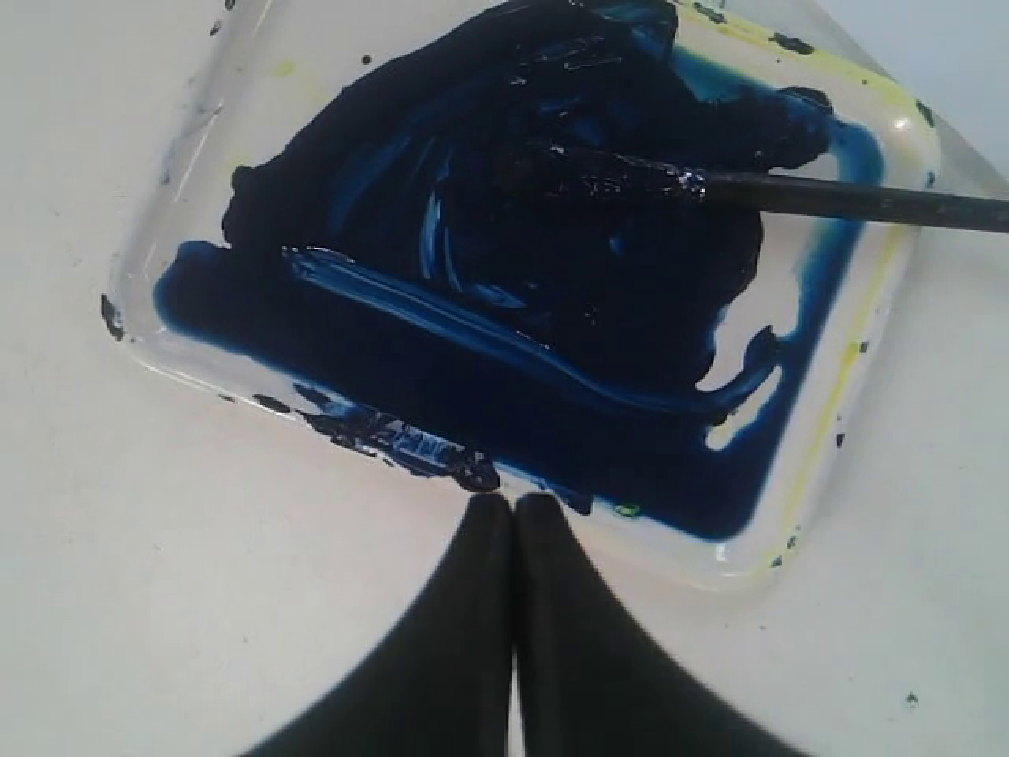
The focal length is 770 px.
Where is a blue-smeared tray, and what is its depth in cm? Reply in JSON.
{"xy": [653, 366], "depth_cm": 28.6}
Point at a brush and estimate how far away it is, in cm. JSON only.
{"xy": [544, 172], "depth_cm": 28.7}
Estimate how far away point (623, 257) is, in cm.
28.7
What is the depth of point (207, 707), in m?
0.274
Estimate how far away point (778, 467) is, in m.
0.284
